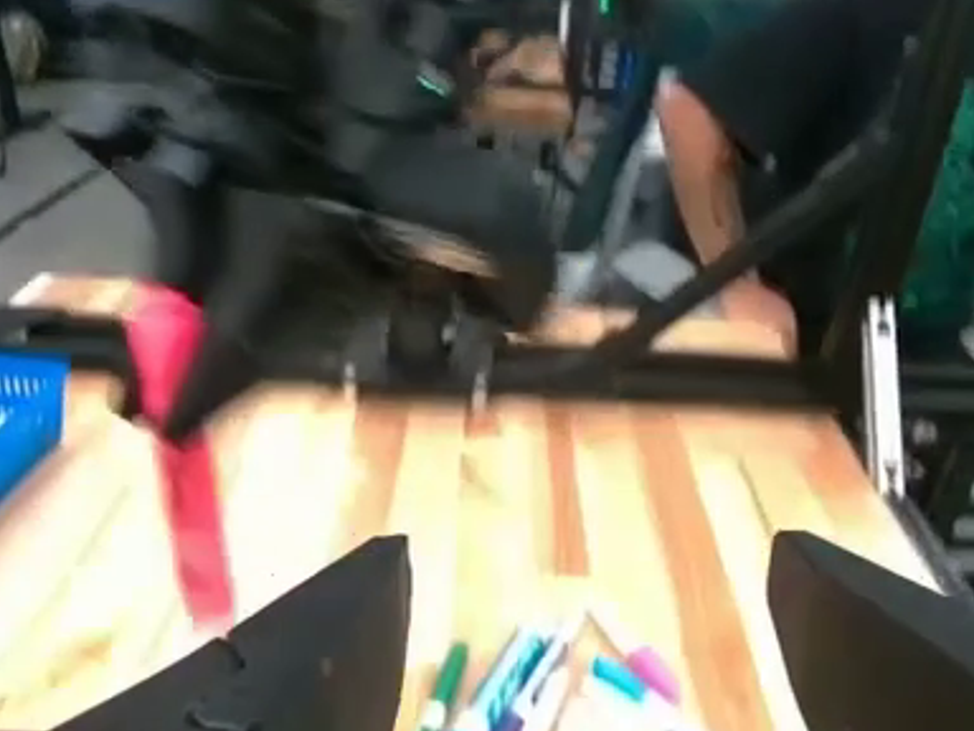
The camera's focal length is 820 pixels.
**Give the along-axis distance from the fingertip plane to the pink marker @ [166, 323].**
140 millimeters.

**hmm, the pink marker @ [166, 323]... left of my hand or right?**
Left.

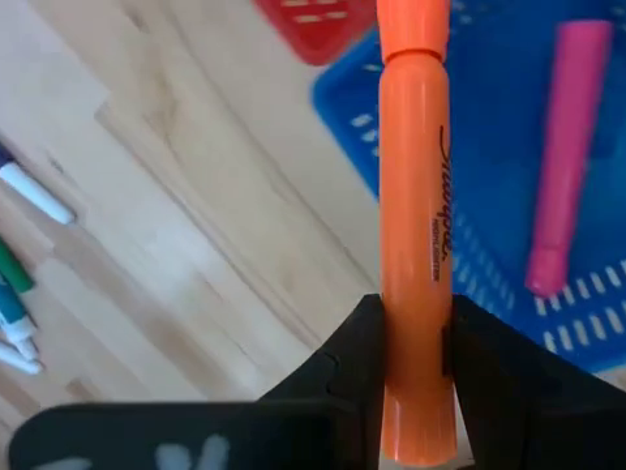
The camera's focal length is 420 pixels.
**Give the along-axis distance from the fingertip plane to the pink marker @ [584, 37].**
75 millimeters.

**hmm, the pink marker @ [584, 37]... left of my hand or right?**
Right.

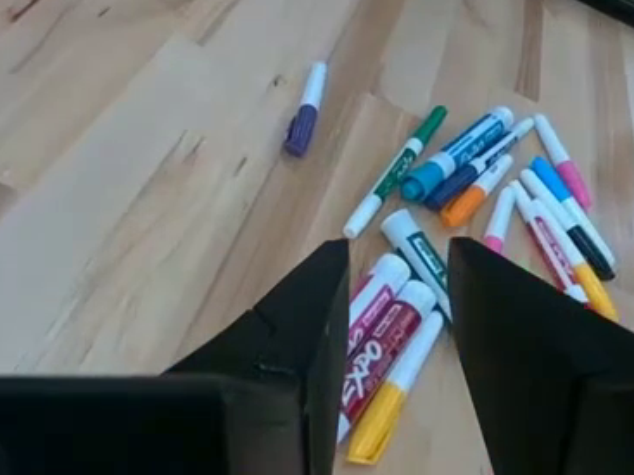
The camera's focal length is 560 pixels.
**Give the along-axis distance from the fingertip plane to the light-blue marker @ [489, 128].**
275 millimeters.

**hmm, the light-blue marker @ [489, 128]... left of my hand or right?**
Right.

